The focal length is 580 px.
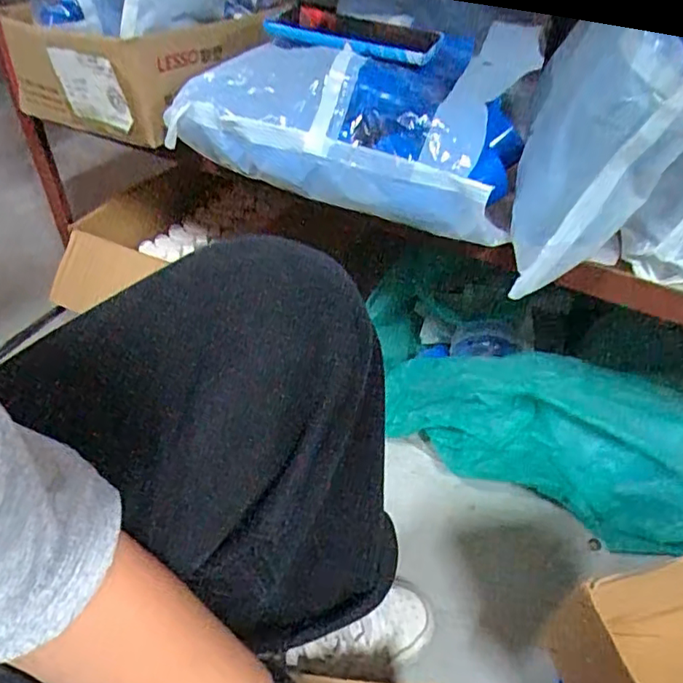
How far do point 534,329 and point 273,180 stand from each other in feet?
1.318

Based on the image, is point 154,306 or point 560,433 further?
point 560,433

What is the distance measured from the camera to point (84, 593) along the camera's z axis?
21.1cm

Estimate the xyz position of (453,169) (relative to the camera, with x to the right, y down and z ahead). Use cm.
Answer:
(8.5, -13.1, 44.1)

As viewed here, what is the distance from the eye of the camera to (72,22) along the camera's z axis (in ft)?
1.696

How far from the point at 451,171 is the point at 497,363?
10.48 inches

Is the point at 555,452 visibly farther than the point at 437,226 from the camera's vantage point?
Yes

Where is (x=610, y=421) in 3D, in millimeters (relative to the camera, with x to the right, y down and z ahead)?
(296, 88, 638)

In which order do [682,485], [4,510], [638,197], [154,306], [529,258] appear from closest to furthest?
[4,510] → [154,306] → [638,197] → [529,258] → [682,485]

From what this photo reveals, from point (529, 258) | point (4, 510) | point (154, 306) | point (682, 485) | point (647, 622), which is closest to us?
point (4, 510)

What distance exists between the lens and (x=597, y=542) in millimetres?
640

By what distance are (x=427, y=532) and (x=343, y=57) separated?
19.54 inches

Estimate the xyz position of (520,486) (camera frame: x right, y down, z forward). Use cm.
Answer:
(20.8, 16.8, 67.4)

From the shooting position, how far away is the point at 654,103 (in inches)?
14.06

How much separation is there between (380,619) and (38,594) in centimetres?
39.1

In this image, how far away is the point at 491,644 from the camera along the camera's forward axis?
1.837ft

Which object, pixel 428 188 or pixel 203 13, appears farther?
pixel 203 13

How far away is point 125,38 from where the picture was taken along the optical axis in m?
0.500

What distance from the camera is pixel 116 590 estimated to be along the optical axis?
9.07 inches

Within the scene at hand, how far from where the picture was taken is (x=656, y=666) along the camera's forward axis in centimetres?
48.3

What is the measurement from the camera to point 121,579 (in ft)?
0.759

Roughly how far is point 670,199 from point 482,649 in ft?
1.431

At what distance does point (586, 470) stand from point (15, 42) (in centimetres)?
71.0
